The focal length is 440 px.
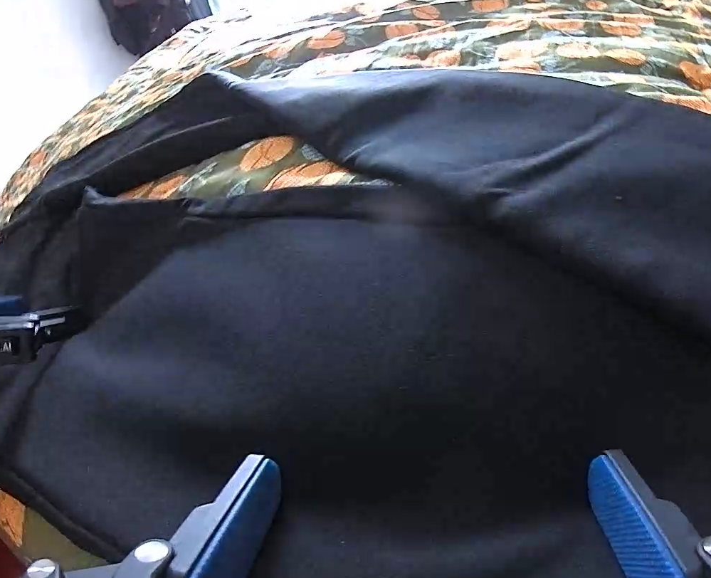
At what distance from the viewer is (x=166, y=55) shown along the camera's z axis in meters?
1.020

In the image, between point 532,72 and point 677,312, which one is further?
point 532,72

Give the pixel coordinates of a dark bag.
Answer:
(137, 1)

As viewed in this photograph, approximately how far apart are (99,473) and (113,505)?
0.017 metres

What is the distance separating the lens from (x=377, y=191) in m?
0.186

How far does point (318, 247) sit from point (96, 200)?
8.30 inches

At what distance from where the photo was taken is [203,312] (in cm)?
16.8

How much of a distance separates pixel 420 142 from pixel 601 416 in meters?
0.153

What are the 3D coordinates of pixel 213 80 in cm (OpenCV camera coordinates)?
(-13.8, -19.4, 36.2)

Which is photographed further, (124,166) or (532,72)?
(124,166)

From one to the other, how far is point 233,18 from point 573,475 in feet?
4.660

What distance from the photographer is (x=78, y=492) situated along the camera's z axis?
125mm

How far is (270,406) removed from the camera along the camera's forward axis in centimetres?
12.4

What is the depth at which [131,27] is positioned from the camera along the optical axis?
6.721ft

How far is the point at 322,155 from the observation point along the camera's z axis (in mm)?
235

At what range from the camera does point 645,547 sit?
0.059 meters

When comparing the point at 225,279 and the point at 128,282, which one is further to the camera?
the point at 128,282

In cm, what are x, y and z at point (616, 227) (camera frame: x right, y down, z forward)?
(8.5, -2.3, 12.5)
